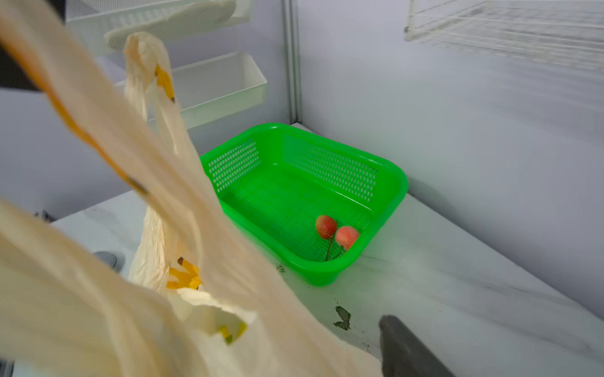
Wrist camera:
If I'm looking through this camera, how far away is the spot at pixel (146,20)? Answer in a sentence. From where the picture was taken, the spot at pixel (146,20) is about 16.4 inches away.
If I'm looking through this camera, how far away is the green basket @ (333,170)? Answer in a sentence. From where the picture was taken, the green basket @ (333,170) is about 22.0 inches away.
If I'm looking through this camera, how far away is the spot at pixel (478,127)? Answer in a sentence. From where the picture was taken, the spot at pixel (478,127) is about 17.0 inches away.
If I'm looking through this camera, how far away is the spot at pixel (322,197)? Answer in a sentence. From where the picture was taken, the spot at pixel (322,197) is about 22.3 inches away.
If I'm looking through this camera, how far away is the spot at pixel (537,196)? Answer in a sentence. From where the picture was taken, the spot at pixel (537,196) is about 15.9 inches away.
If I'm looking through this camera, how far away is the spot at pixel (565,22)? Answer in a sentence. From where the picture was taken, the spot at pixel (565,22) is about 11.7 inches away.
